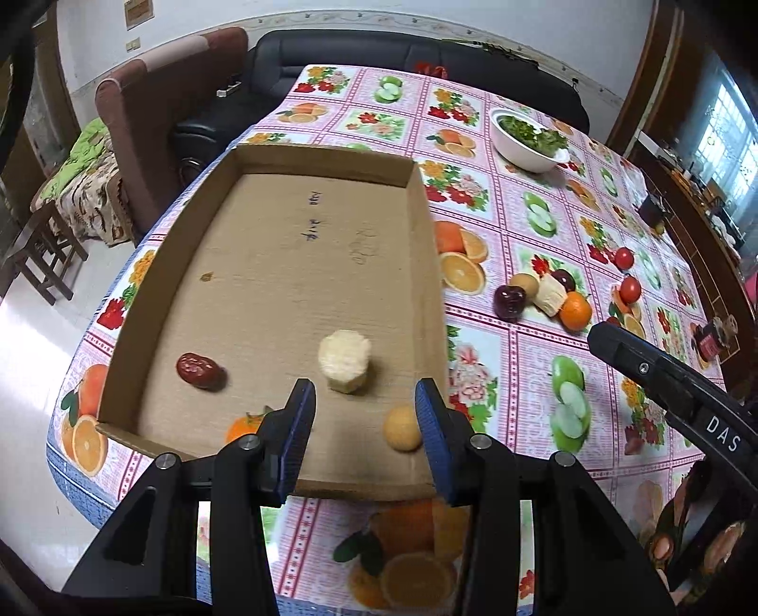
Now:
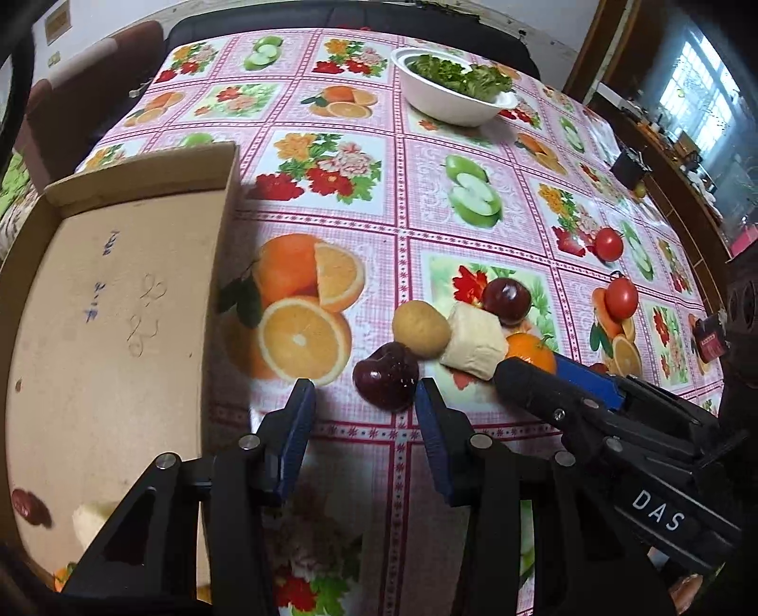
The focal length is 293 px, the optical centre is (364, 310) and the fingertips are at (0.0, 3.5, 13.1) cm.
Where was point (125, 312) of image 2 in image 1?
[343, 240]
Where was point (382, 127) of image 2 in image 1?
[483, 166]
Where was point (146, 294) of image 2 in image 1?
[359, 233]
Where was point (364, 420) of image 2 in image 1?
[495, 315]
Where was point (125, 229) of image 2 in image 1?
[325, 193]
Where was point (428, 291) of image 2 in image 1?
[519, 263]
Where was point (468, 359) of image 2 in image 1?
[546, 298]
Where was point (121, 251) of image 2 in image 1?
[327, 205]
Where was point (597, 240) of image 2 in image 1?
[616, 255]
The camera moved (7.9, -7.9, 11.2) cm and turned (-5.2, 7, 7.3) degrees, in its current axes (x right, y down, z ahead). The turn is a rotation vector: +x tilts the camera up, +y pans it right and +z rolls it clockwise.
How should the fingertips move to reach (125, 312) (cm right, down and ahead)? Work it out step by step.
In image 1: (343, 240)
Lens distortion: too large to triangulate
Depth by eye ≈ 12.4 cm
Right of the camera ≈ -13.4 cm
Down from the camera ≈ 0.1 cm
From the fingertips = (right, down, depth) - fingertips = (-13.4, 0.1, 12.4) - (0.0, 3.5, 13.1) = (-13.4, -3.4, -0.7) cm
Is that point where the fingertips would close? no
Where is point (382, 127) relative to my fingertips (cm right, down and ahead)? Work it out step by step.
In image 1: (483, 166)
Lens distortion: too large to triangulate
Depth by eye ≈ 23.7 cm
Right of the camera ≈ 1.7 cm
Down from the camera ≈ -17.3 cm
From the fingertips = (right, down, depth) - fingertips = (1.7, -17.3, 23.7) - (0.0, 3.5, 13.1) = (1.7, -20.8, 10.6) cm
Is that point where the fingertips would close? no
